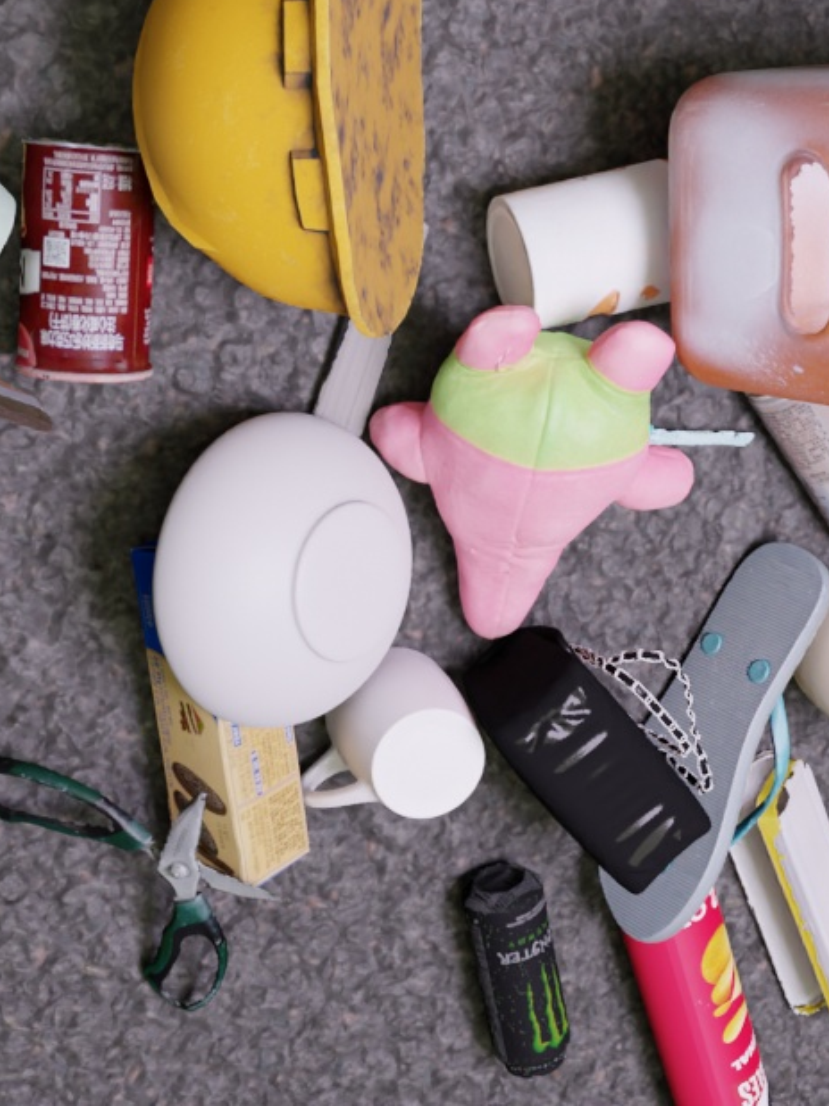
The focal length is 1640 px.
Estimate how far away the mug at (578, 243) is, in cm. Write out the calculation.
Endpoints: (490, 267), (668, 227)
Physical span ≈ 10.5 cm
Span in pixels = √((668 − 490)² + (267 − 227)²) = 182 px
Distance from the camera = focal length × physical span ÷ span in pixels = 1640 × 10.5 ÷ 182 = 94.6 cm
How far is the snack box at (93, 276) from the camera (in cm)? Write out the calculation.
Endpoints: (88, 144), (83, 382)
Physical span ≈ 12.4 cm
Span in pixels = √((88 − 83)² + (382 − 144)²) = 238 px
Distance from the camera = focal length × physical span ÷ span in pixels = 1640 × 12.4 ÷ 238 = 85.4 cm
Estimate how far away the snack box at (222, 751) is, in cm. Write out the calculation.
Endpoints: (139, 547), (259, 884)
Physical span ≈ 20.5 cm
Span in pixels = √((259 − 139)² + (884 − 547)²) = 358 px
Distance from the camera = focal length × physical span ÷ span in pixels = 1640 × 20.5 ÷ 358 = 93.9 cm
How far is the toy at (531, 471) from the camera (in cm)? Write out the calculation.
Endpoints: (440, 520), (672, 339)
Physical span ≈ 17.0 cm
Span in pixels = √((672 − 440)² + (520 − 339)²) = 294 px
Distance from the camera = focal length × physical span ÷ span in pixels = 1640 × 17.0 ÷ 294 = 94.8 cm
